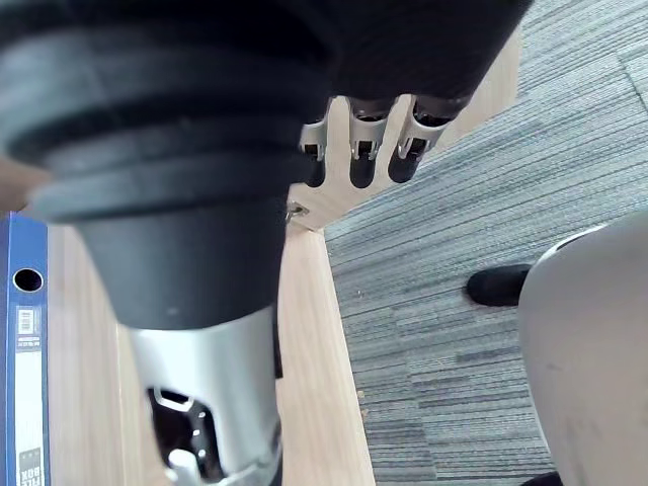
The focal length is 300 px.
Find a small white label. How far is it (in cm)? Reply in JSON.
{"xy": [25, 314], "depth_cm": 30.5}
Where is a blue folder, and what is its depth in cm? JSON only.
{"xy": [23, 235], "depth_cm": 32.4}
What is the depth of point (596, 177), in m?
0.481
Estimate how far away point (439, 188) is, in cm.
60.5
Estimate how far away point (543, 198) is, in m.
0.515
